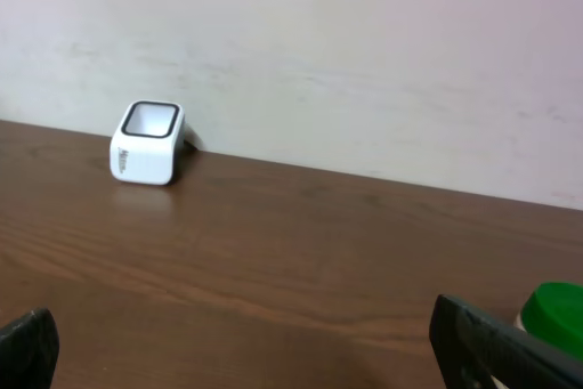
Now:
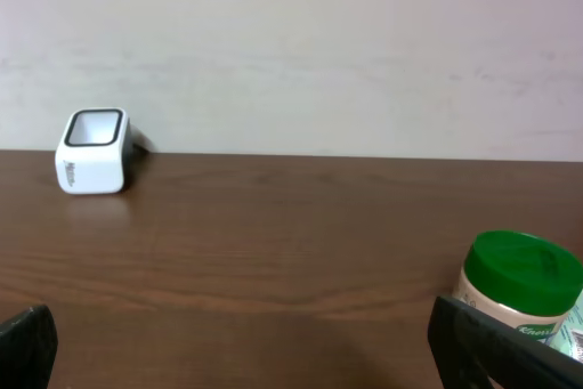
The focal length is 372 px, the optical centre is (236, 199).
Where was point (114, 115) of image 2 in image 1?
[171, 110]
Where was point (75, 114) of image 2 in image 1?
[134, 104]
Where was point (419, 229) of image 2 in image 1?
[467, 266]
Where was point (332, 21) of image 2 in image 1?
[401, 42]
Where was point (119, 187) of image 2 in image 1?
[166, 180]
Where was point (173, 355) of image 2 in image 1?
[207, 354]
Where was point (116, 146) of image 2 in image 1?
[170, 140]
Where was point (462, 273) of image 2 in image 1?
[518, 320]
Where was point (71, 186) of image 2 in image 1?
[121, 173]
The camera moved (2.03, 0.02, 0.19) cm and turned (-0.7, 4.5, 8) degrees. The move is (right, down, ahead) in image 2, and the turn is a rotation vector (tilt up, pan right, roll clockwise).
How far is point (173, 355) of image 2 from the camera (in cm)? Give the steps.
Same point in image 1: (207, 354)
Lens distortion: small
With the camera's turn undone = (207, 354) rotated by (0.7, -4.5, -8) degrees = (199, 354)
Disparity in x = 199 − 173 = 26 px
Pixels from centre = 199 − 236 = -37 px
Depth = (focal length × move right − pixels from centre × move ahead) ÷ disparity = (372 × 2.03 − (-37) × 0.19) ÷ 26 = (755.16 − (-7.03)) ÷ 26 = 762.19 ÷ 26 = 29.3 cm
